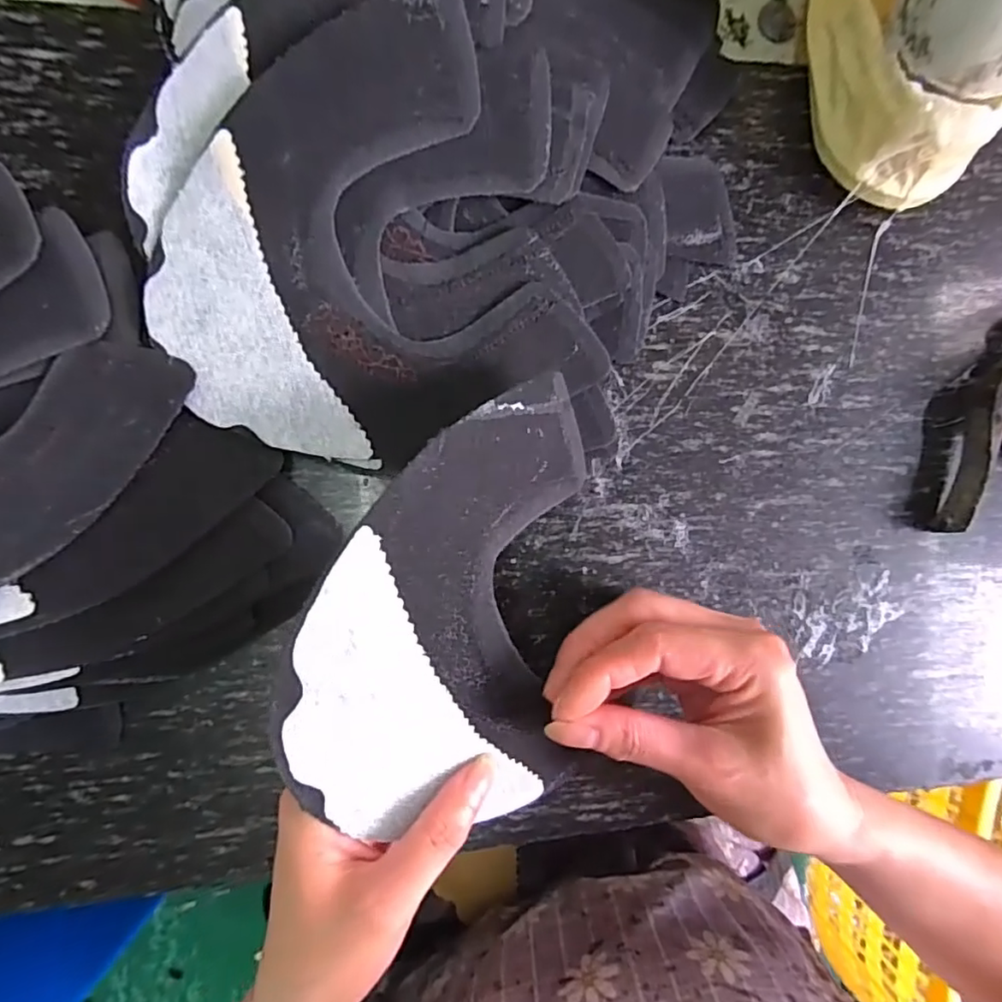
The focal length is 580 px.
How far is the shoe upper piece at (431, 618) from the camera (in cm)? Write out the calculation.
Edges: (506, 392), (480, 824)
Real span ≈ 16.6 cm
Span in the image = √((506 - 480)² + (824 - 392)²) = 433 px
Distance = focal length · real span / span in the image = 580 · 16.6 / 433 = 22.2 cm
